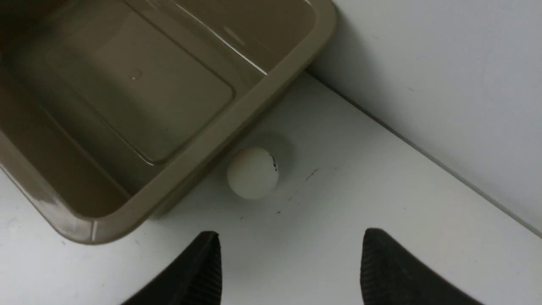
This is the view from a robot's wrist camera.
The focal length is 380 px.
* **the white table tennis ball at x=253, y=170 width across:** 39 mm
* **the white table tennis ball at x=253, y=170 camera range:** 291 mm
